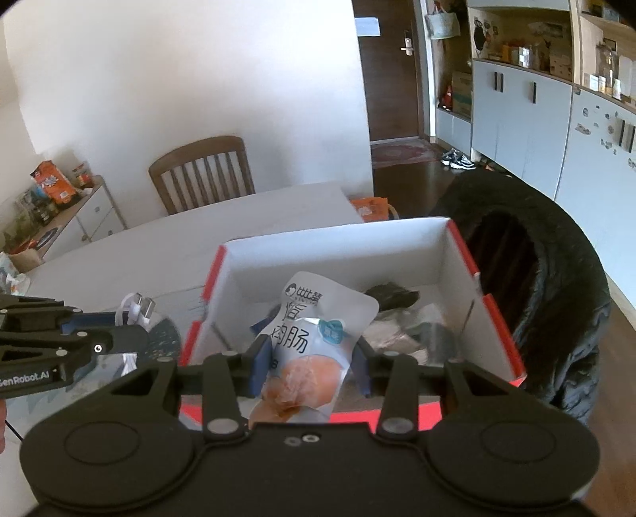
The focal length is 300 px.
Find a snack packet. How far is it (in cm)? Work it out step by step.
Position in the image: (318, 323)
Edges: (273, 345), (344, 377)
Size in the image = sqrt((344 - 273)^2 + (377 - 345)^2) = 78 px
Physical size ≈ 3.7 cm
Distance = focal length * physical size / size in the image = 300 * 3.7 / 78 = 14.2 cm
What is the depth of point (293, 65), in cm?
100.7
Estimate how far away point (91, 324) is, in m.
0.162
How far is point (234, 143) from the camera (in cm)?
112.0
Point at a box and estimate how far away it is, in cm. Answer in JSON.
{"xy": [462, 81], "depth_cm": 188.8}
